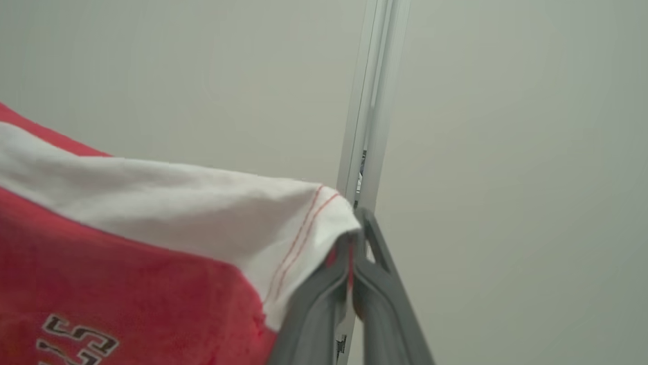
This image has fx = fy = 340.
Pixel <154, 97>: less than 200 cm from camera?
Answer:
Yes
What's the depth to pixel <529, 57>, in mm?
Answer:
The depth of pixel <529, 57> is 549 mm.
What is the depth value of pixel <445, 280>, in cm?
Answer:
Measured from the camera, pixel <445, 280> is 56.9 cm away.
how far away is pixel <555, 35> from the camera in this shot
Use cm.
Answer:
Pixel <555, 35> sits 53.9 cm from the camera.
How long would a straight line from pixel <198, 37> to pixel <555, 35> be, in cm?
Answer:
The segment joining pixel <198, 37> and pixel <555, 35> has a length of 65.7 cm.
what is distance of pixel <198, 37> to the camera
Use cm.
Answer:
From where the picture was taken, pixel <198, 37> is about 70.2 cm away.
